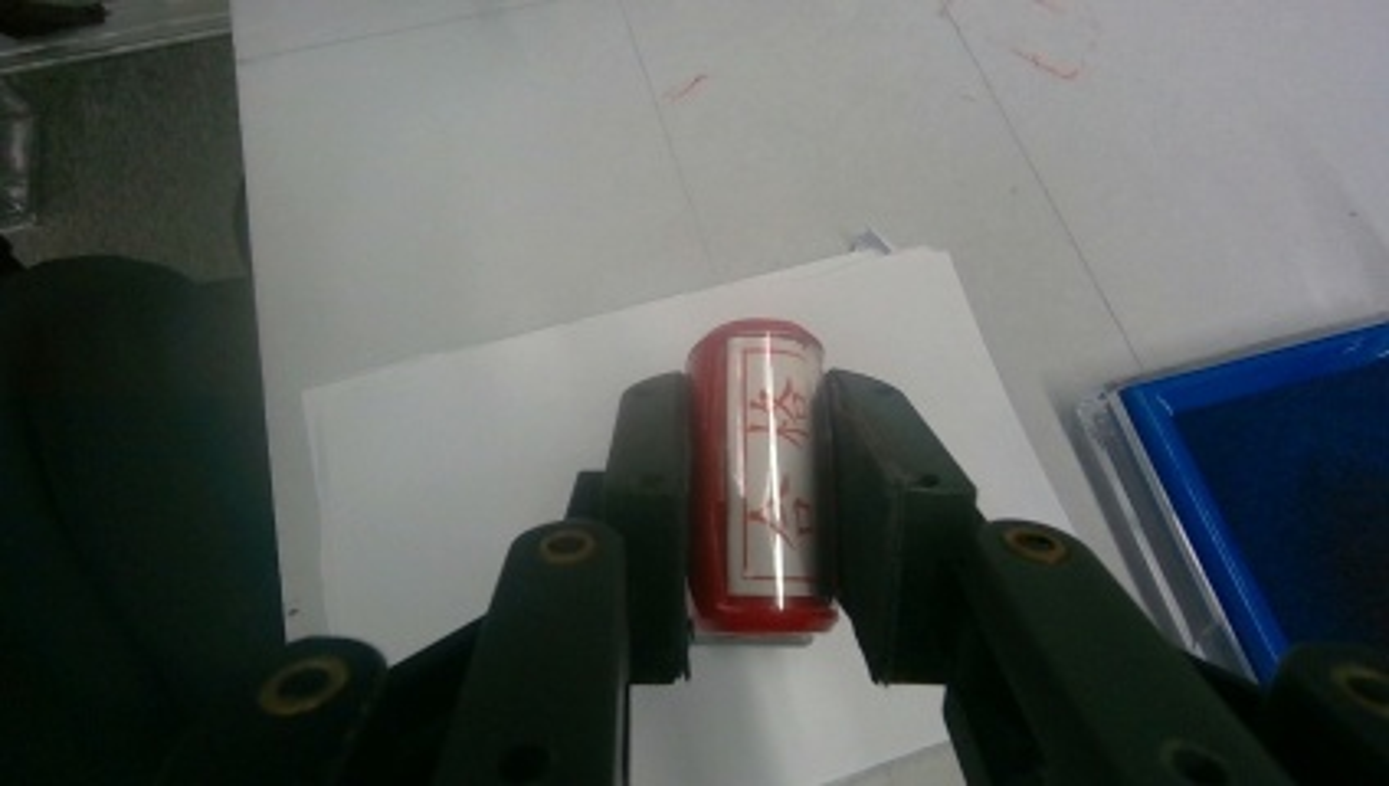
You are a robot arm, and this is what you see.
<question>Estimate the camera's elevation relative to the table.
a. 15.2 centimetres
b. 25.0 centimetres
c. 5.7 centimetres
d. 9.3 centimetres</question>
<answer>a</answer>
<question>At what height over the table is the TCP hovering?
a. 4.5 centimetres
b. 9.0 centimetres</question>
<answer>a</answer>
